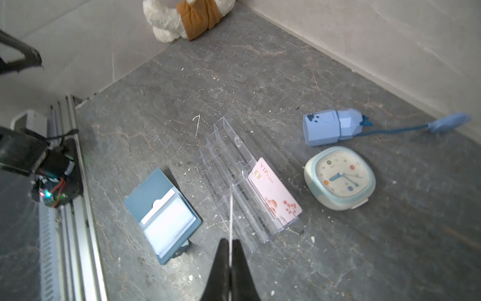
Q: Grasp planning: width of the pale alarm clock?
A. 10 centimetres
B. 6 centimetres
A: A. 10 centimetres
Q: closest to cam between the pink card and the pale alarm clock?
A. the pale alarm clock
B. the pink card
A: B. the pink card
